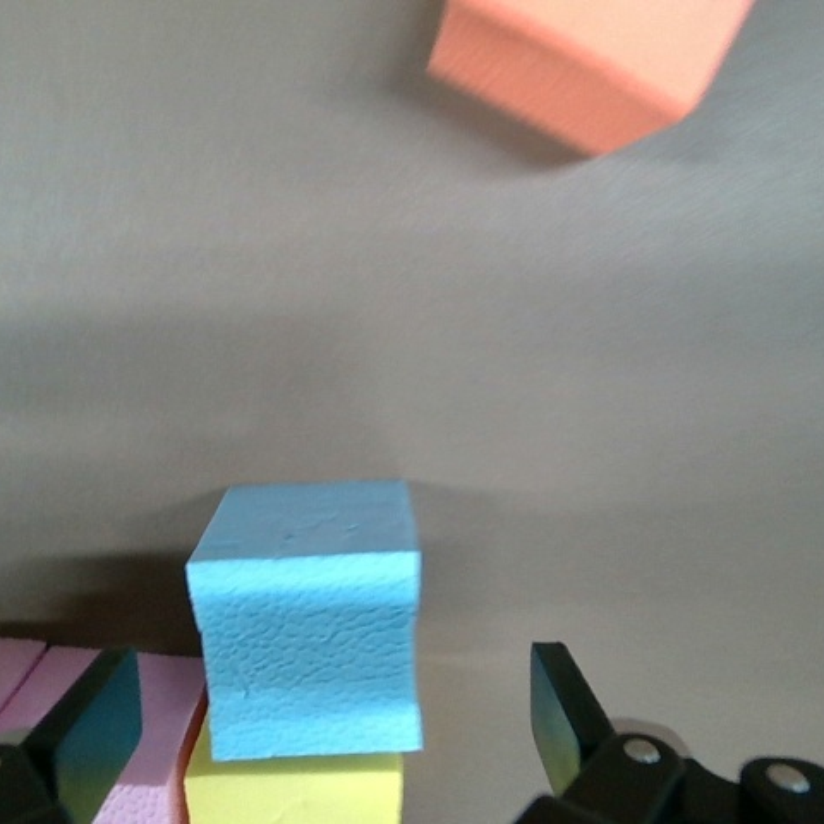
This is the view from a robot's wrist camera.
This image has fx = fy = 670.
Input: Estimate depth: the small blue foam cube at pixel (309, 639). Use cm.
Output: 16.8 cm.
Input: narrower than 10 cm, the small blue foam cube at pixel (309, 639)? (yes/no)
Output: Yes.
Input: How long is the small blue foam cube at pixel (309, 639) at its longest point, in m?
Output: 0.080 m.
